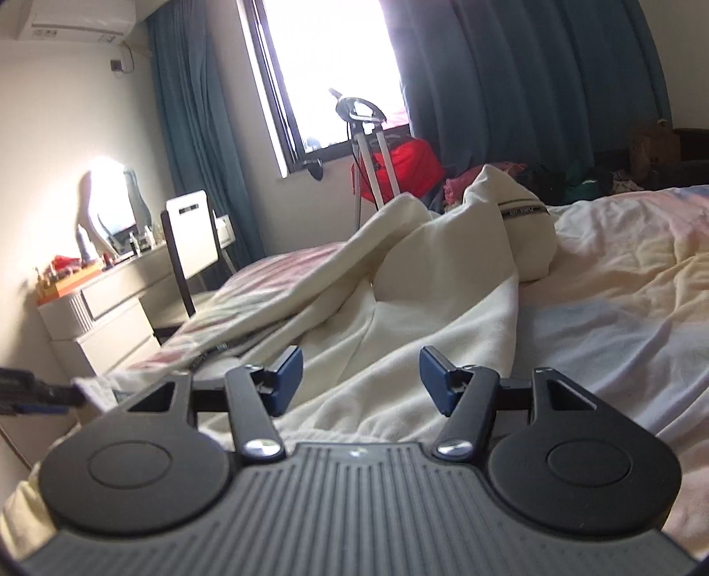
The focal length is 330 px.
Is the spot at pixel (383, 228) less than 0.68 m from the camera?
yes

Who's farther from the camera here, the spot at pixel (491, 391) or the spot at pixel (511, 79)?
spot at pixel (511, 79)

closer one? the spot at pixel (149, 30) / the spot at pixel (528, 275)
spot at pixel (528, 275)

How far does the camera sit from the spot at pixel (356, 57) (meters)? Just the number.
1.60

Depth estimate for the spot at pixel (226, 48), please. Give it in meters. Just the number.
1.60

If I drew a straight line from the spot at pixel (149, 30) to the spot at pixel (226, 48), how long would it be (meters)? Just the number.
0.74

